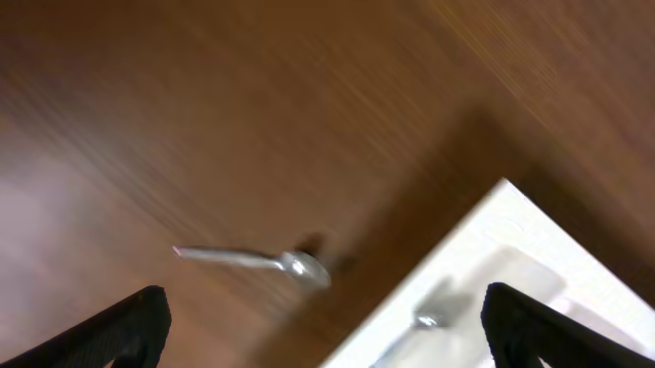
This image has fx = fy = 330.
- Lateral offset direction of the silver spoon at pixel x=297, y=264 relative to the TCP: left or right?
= left
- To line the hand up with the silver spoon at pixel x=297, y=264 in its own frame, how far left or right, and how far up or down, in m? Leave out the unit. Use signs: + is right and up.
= (-0.027, -0.116)
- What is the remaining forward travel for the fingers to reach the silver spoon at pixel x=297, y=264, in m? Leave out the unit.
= 0.157
